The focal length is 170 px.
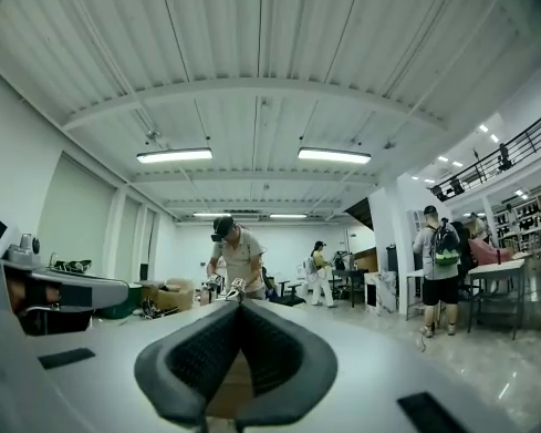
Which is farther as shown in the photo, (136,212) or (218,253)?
(136,212)

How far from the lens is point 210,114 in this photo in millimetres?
1838

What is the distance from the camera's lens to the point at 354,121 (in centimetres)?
207.3

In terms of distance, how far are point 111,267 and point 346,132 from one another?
15.985 feet

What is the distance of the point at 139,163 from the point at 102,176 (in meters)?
0.816

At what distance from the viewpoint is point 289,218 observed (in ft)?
16.902

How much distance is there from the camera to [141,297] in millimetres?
2530

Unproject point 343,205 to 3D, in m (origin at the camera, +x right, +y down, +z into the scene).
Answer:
(2.128, -0.319, 4.779)

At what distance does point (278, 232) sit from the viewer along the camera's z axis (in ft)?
16.597

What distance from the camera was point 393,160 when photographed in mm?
2929

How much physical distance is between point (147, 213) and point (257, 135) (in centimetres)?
377.9

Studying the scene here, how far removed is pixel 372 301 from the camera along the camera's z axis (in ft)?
9.394

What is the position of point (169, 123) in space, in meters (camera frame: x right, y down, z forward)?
(-1.323, -1.286, 1.832)

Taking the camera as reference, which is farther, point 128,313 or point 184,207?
point 184,207

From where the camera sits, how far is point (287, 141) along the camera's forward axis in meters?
2.474

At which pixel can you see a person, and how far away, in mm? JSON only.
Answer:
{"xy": [238, 259], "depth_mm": 1528}

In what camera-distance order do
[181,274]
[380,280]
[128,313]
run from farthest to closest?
[181,274], [380,280], [128,313]

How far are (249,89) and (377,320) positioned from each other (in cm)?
373.2
